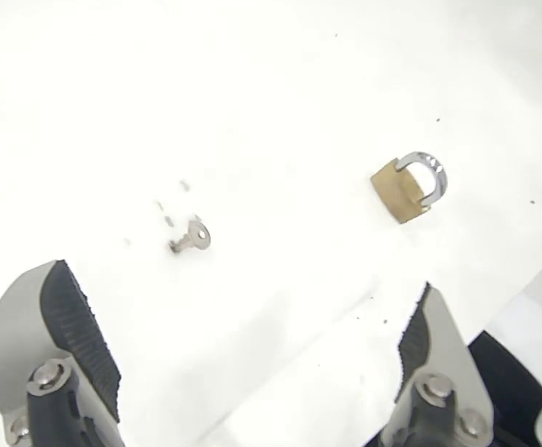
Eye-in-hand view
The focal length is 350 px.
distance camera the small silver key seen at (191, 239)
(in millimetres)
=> 245 mm.
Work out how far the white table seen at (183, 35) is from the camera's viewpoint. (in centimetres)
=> 28.8 cm.
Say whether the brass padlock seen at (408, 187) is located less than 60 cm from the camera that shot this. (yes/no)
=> Yes.
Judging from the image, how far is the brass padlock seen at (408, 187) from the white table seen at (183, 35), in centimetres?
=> 20.8 cm.
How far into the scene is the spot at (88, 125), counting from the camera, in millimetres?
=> 254 mm.
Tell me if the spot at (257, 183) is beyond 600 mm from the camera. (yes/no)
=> No.
